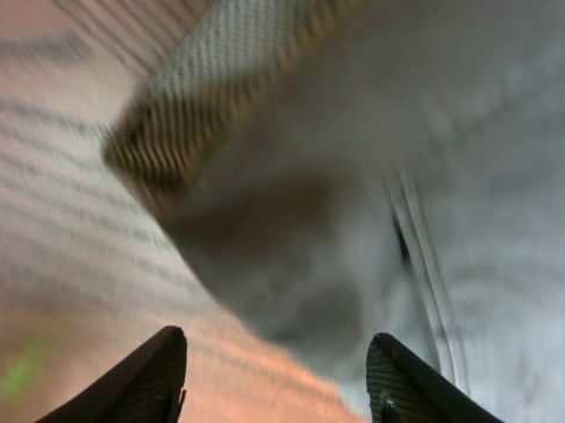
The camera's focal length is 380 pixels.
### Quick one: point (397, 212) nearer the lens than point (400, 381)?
No

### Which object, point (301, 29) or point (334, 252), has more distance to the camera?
point (334, 252)

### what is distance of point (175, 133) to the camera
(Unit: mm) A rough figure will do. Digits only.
100

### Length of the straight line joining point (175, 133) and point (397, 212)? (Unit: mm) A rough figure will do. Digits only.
66

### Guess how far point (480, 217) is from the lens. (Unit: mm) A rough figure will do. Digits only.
111

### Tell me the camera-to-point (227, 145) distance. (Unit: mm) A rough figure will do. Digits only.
102

